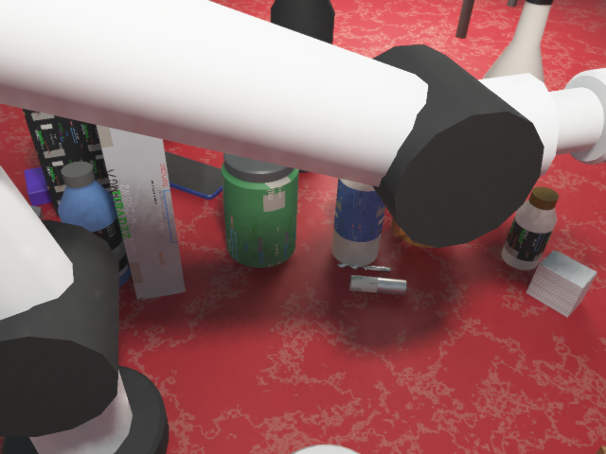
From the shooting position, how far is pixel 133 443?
16.79 inches

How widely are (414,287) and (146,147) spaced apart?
0.349 m

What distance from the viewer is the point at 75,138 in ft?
2.132

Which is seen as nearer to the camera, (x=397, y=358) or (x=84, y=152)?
(x=397, y=358)

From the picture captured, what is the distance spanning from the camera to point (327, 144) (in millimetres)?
288

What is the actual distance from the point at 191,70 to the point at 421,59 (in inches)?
6.74

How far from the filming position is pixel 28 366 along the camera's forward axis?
0.302 metres

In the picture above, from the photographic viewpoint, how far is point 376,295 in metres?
0.615

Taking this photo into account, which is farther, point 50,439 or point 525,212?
point 525,212

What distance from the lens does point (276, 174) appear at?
0.561 metres

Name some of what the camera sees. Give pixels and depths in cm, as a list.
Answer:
- box [37, 186]: 72.1 cm

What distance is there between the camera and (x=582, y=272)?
585 millimetres

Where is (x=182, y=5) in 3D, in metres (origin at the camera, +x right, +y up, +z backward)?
(-0.057, 0.105, -0.246)

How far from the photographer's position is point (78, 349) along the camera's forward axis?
304 millimetres

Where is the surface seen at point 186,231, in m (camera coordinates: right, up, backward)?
(-0.156, -0.006, -0.694)

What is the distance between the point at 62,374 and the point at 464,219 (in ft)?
0.876

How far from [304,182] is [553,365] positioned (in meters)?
0.421

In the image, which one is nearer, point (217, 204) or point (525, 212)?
point (525, 212)
